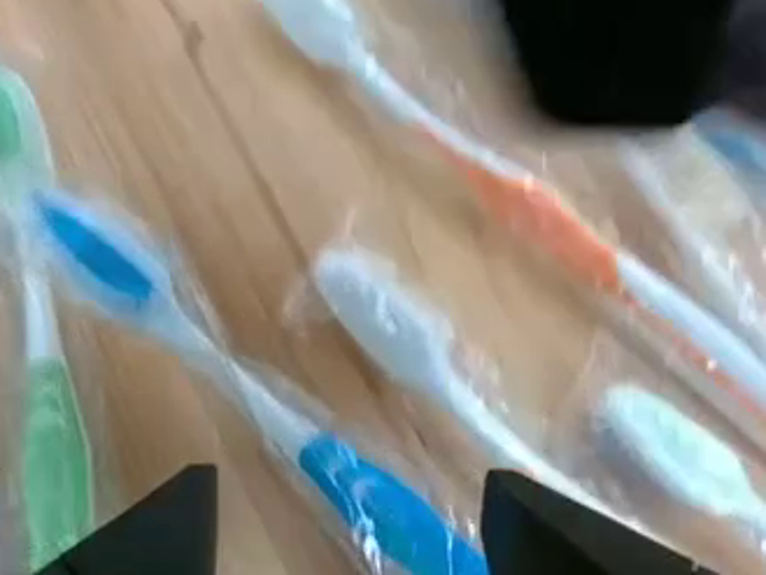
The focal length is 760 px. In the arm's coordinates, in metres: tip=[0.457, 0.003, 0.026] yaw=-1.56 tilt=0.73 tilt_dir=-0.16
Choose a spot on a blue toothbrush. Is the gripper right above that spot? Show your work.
Blue toothbrush: at (357, 492)
Where the gripper would land: (311, 530)
Offset right in the image ≈ 0.008 m
Offset up in the image ≈ 0.008 m
Image right, in the arm's axes = (cos(yaw), sin(yaw)) = (cos(-1.56), sin(-1.56)) = (0.011, -1.000)
Image up, in the arm's axes = (-sin(yaw), cos(yaw)) = (1.000, 0.011)
Move = offset right × image right + offset up × image up = 0.008 × (0.011, -1.000) + 0.008 × (1.000, 0.011) = (0.008, -0.008) m
Target = tip + move = (0.457, 0.003) + (0.008, -0.008) = (0.465, -0.005) m
Distance to move = √(0.008² + (-0.008)²) = 0.011 m
Lined up (within 0.02 m)? 0.011 < 0.02, so yes
